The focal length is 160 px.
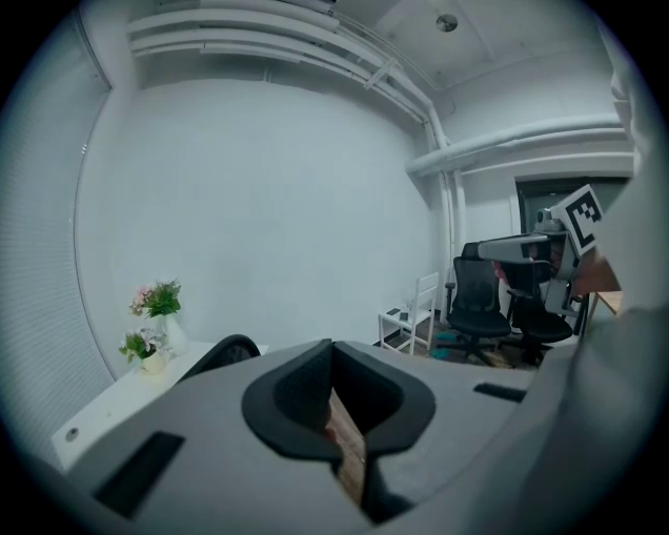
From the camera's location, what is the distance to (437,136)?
1.235 metres

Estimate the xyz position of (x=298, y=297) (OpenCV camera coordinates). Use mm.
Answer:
(-268, 226, 1145)

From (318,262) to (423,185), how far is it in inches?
72.33

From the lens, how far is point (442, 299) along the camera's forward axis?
195.5 centimetres

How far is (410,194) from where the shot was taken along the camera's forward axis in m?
1.717

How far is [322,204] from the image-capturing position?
1.169 metres

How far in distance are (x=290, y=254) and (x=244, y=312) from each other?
1.673 ft

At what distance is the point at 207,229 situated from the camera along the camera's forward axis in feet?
2.628

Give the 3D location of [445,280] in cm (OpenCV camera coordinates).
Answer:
(138.9, 15.9, 175.9)

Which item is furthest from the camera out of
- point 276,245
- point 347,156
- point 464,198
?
point 464,198

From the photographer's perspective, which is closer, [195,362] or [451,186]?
[195,362]

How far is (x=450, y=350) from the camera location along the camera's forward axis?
1.339 meters

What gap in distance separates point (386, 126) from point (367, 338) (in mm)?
2428

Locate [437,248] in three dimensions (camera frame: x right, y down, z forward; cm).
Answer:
(144.7, -26.6, 201.5)

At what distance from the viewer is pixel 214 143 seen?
0.725m

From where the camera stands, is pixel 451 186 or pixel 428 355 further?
pixel 451 186

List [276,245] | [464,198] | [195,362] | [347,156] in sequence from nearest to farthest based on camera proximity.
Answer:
[195,362] → [276,245] → [347,156] → [464,198]

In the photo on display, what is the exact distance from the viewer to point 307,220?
1.124m

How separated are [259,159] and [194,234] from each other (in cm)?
65.5

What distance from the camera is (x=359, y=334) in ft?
4.874

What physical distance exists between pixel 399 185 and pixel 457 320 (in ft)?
4.861

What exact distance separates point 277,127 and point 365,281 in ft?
4.837
